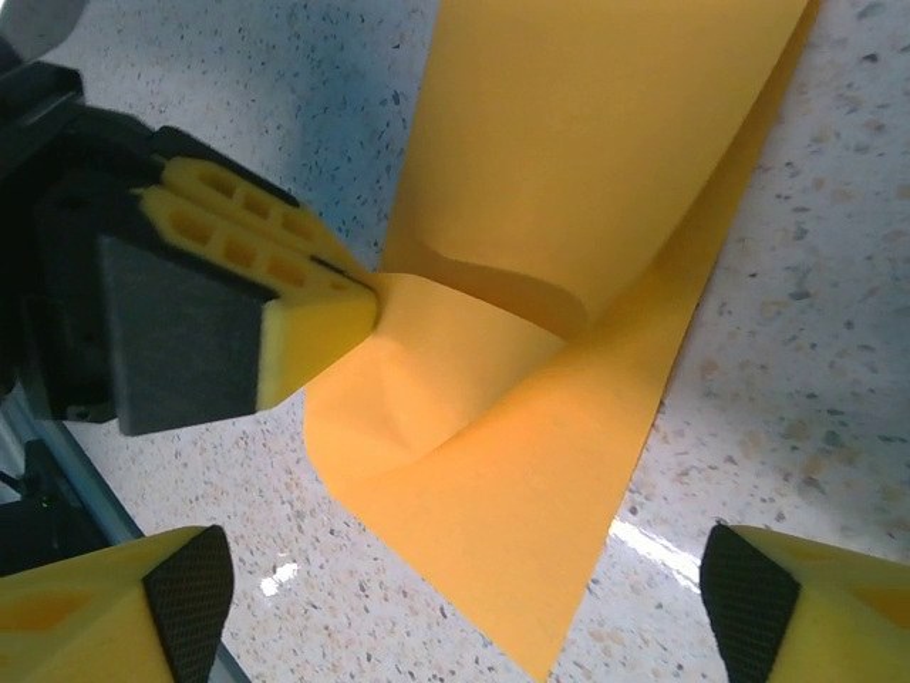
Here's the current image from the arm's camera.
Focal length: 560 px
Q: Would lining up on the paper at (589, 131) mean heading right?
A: yes
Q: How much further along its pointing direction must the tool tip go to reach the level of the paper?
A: 74mm
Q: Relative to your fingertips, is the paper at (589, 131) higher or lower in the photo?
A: higher
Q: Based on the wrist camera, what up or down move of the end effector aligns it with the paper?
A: 60mm up
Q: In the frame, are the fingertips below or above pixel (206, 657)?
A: above
